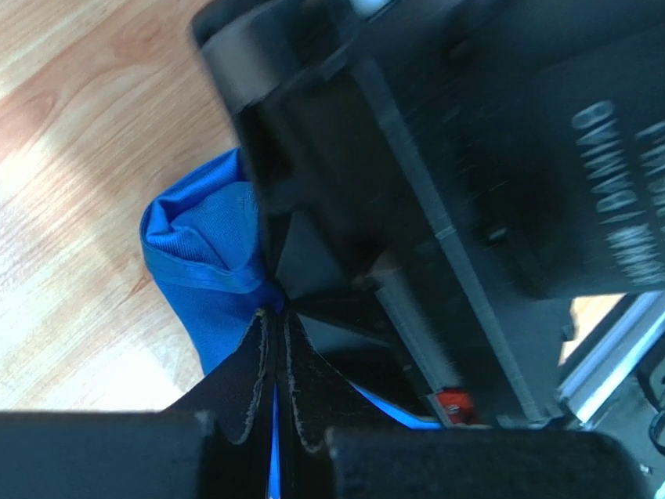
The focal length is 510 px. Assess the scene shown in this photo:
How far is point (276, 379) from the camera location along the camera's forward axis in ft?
0.31

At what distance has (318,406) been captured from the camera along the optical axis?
80mm

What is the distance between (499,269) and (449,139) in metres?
0.02

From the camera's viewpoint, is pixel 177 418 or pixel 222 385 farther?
pixel 222 385

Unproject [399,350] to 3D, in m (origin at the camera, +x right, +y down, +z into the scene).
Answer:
(0.012, 0.019, 0.097)

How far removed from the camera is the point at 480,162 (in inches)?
3.01

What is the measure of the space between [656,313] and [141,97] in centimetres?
32.5

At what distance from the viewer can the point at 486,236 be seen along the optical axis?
3.13 inches

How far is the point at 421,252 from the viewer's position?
7.8cm

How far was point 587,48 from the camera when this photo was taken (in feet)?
0.22

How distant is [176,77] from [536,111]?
0.13 meters

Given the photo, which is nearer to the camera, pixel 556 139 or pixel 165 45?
pixel 556 139

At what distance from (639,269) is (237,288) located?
94 millimetres

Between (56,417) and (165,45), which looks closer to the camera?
(56,417)

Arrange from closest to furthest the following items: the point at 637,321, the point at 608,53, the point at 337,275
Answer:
the point at 608,53 < the point at 337,275 < the point at 637,321

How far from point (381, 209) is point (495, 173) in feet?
0.06

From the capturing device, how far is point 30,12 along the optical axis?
0.14m

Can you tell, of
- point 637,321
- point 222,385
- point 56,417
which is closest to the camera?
point 56,417

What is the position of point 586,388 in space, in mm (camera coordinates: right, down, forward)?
(152, 84, 321)

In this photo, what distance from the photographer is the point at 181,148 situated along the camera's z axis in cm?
17.5

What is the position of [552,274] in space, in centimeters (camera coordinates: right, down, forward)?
(3.4, 0.4, 8.3)

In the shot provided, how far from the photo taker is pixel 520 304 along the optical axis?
0.287 feet

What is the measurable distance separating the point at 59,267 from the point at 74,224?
1.5 cm
